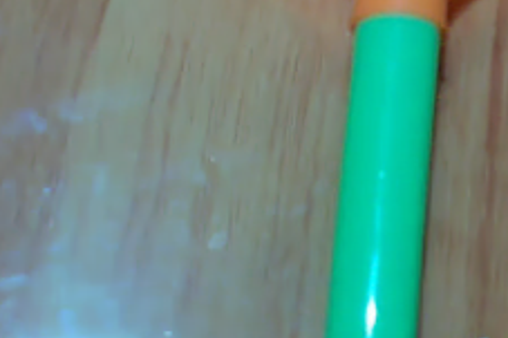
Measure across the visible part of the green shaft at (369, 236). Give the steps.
Real size: about 1.9 cm
Edges: (335, 234), (425, 241)
Apparent size = sqrt((425 - 335)^2 + (241 - 234)^2) = 90 px
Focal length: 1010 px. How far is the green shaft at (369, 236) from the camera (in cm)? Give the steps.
Distance from the camera = focal length * real size / apparent size = 1010 * 1.9 / 90 = 21.3 cm
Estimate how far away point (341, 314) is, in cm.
21.4
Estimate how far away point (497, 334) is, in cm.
23.5
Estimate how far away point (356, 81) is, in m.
0.226
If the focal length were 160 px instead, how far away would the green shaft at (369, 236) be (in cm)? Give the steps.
Distance from the camera = focal length * real size / apparent size = 160 * 1.9 / 90 = 3.4 cm
